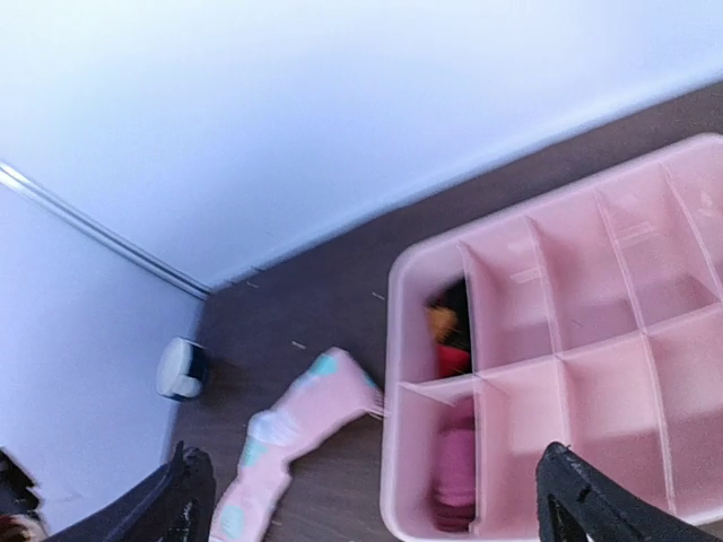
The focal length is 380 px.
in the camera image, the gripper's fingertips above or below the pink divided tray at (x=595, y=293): Below.
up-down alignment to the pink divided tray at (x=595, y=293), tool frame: Down by 5.0 cm.
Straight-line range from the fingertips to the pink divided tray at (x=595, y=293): 28.2 cm.
